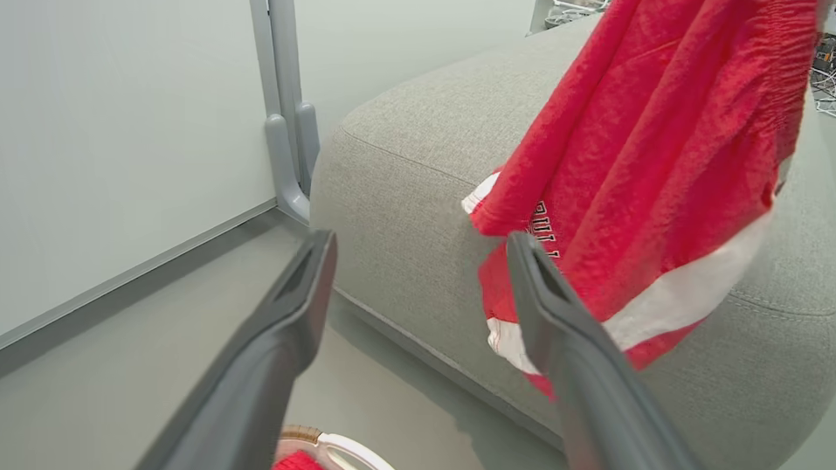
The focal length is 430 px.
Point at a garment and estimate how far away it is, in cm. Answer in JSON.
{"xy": [639, 176], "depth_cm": 24.8}
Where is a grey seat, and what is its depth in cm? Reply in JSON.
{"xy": [744, 384], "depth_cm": 32.1}
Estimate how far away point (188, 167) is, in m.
0.666
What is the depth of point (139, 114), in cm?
57.4
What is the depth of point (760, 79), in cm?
19.7
